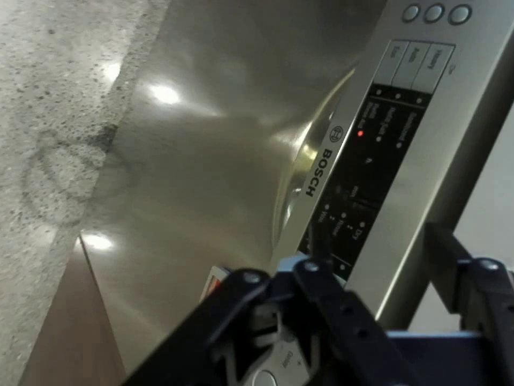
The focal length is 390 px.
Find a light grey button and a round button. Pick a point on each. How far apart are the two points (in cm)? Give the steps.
Light grey button: at (440, 51), depth ~ 22.9 cm
Round button: at (459, 19), depth ~ 22.6 cm
Offset across the image ~ 2.0 cm
Depth offset = 22.9 - 22.6 = 0.3 cm
Straight-line distance = sqrt(offset across the image**2 + depth offset**2) = sqrt(2.0**2 + 0.3**2) = 2.0 cm
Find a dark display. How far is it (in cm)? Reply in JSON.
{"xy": [394, 106], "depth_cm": 24.1}
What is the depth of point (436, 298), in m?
0.212
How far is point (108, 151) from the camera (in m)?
0.753
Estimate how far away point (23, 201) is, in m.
0.707
